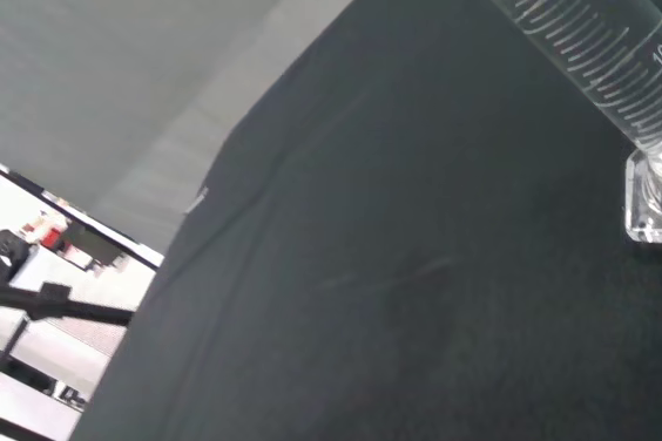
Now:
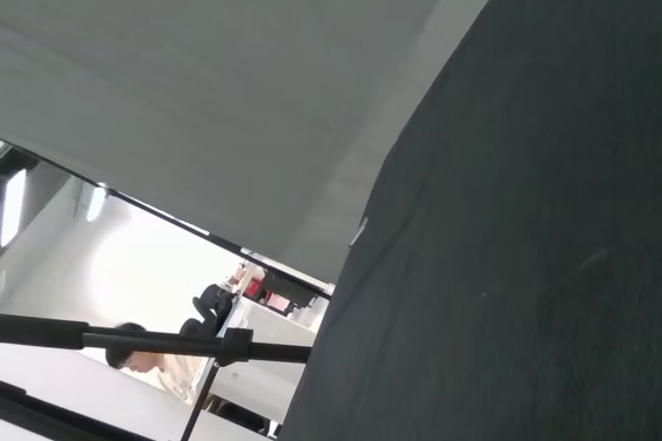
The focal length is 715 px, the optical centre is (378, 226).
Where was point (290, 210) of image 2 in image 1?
[112, 164]
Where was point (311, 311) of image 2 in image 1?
[116, 270]
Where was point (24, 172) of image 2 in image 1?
out of view
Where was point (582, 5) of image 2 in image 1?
[445, 33]
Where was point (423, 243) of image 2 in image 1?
[271, 224]
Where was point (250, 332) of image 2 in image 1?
[69, 289]
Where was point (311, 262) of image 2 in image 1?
[128, 220]
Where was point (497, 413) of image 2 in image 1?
[338, 387]
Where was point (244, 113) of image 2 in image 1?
[74, 53]
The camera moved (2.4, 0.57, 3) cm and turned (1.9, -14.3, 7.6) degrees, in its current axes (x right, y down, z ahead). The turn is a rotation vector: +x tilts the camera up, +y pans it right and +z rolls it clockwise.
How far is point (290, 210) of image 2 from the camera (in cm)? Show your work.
In image 1: (112, 164)
Lens distortion: small
Corrected for the turn = (112, 164) rotated by (-1.9, 14.3, -7.6) degrees = (297, 213)
Shift in x = 297 - 290 = 7 px, too small to triangulate
Depth ≈ 202.2 cm
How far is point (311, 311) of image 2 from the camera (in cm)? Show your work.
In image 1: (116, 270)
Lens distortion: small
Corrected for the turn = (116, 270) rotated by (-1.9, 14.3, -7.6) degrees = (313, 312)
Shift in x = 313 - 311 = 2 px, too small to triangulate
Depth ≈ 544.6 cm
